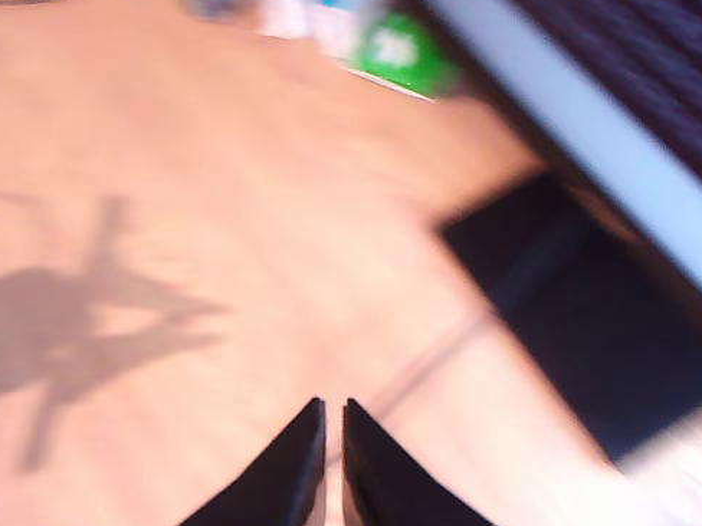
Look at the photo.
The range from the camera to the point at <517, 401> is 380 mm.
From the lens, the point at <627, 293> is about 395 mm away.
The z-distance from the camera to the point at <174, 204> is 473 mm.
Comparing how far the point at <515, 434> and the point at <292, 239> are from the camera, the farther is the point at <292, 239>.
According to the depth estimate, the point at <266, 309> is 426 mm from the camera.
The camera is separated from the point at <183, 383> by 410 mm.
